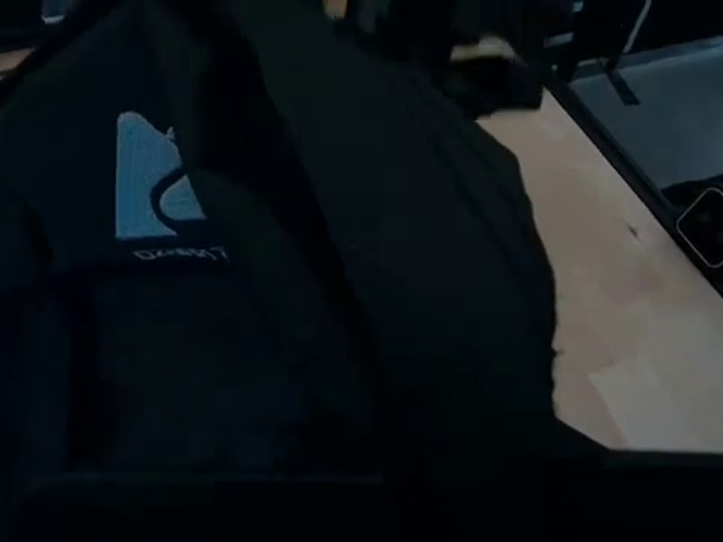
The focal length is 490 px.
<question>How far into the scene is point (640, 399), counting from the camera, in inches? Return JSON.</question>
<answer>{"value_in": 12}</answer>
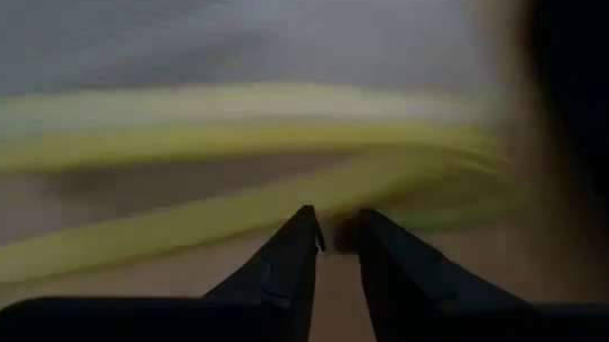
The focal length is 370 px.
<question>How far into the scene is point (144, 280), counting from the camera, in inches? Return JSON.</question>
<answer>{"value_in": 5}</answer>
